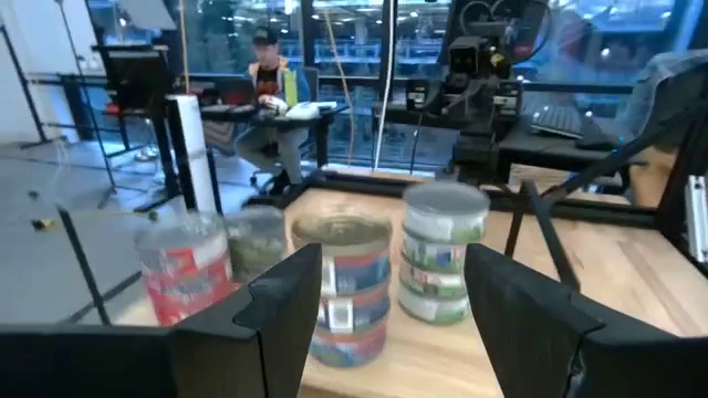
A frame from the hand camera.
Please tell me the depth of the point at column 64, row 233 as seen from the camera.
Close to 2.35 m.
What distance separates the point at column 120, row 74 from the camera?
About 2.26 m.
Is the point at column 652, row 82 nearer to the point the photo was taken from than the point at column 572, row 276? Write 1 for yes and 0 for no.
0
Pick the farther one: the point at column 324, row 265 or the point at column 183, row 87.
It would be the point at column 183, row 87.
